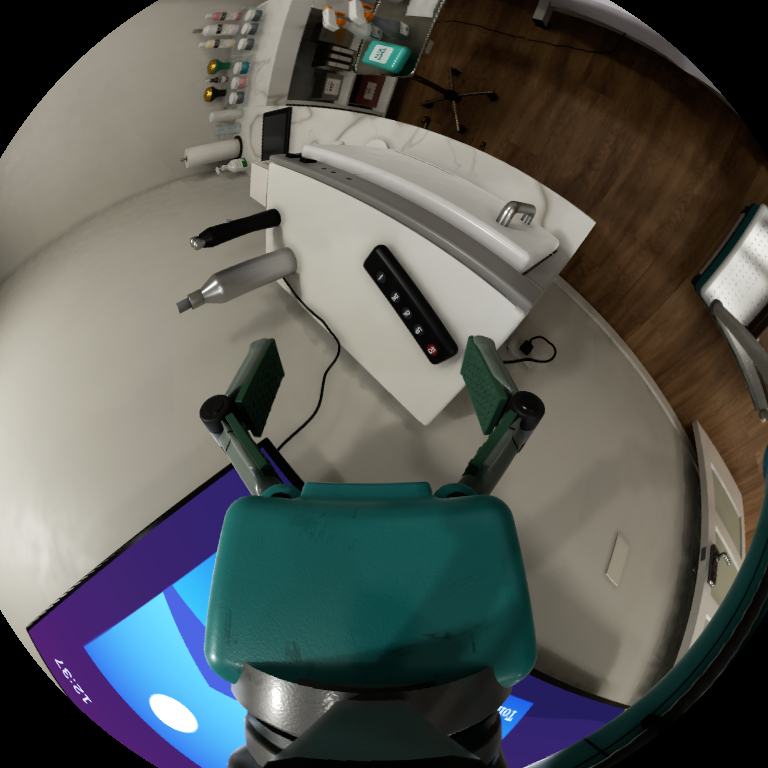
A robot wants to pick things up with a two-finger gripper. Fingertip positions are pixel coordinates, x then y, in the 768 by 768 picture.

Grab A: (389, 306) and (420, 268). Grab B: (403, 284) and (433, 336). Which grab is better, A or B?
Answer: A

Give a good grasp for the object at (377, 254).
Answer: [[396, 320], [427, 272]]

